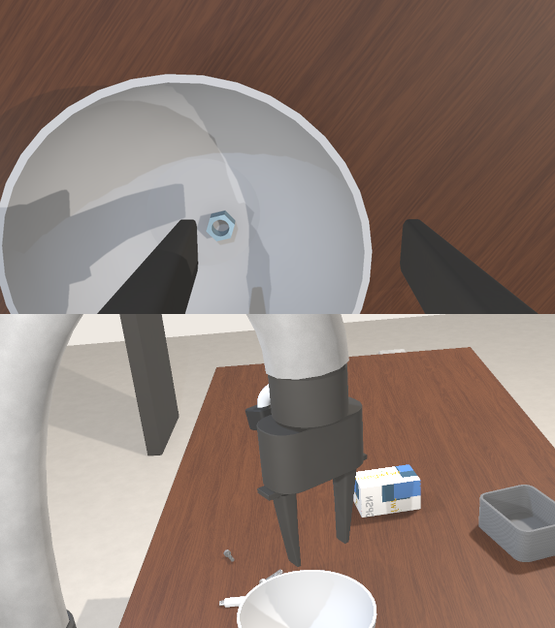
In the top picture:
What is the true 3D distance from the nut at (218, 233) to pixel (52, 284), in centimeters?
7.9cm.

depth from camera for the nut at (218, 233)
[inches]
9.5in.

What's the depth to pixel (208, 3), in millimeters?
225mm.

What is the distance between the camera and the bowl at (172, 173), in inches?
9.4in.

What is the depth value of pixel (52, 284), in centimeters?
21.0cm.

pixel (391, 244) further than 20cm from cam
Yes.

